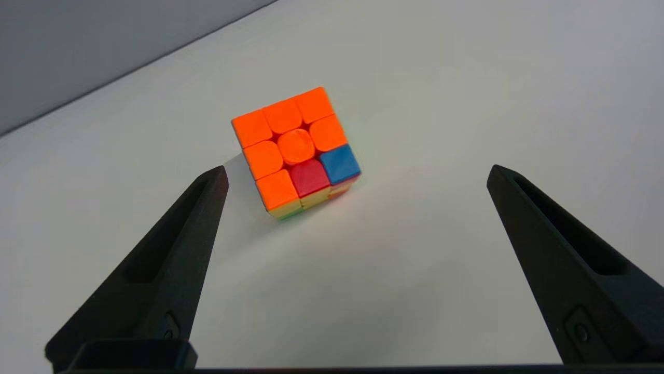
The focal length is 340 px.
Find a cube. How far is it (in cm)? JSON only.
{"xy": [291, 136], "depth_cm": 18.5}
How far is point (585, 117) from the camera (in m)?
0.271
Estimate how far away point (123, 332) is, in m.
0.061
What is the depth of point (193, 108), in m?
0.248
